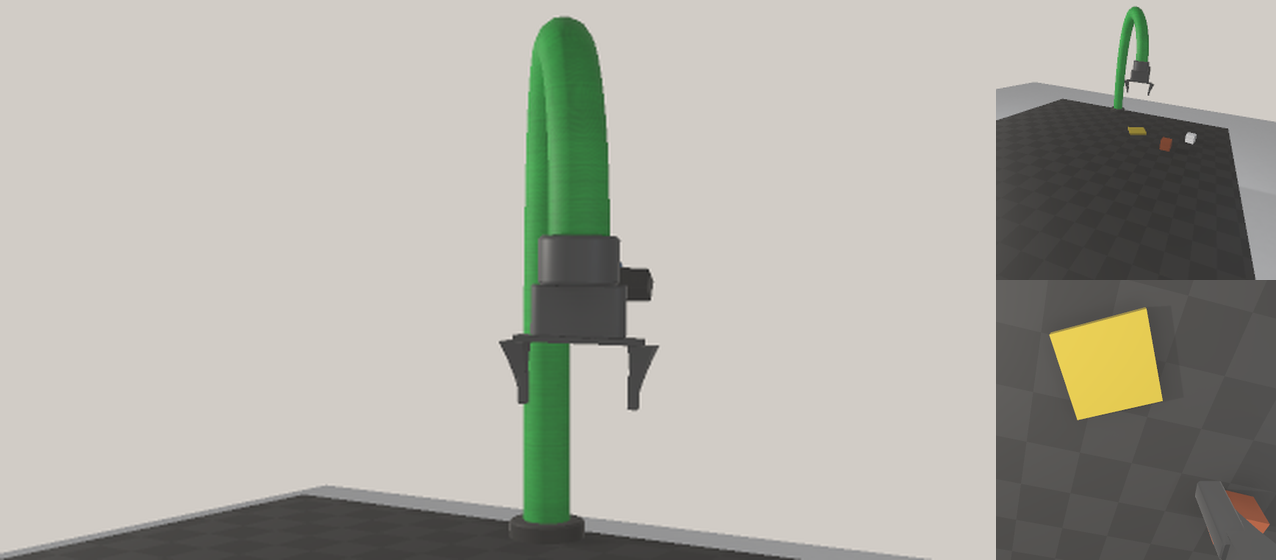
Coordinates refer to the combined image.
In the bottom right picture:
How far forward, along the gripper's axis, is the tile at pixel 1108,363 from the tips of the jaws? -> Approx. 17.9 cm.
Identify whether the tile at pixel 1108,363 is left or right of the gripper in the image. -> Going by the photo, right.
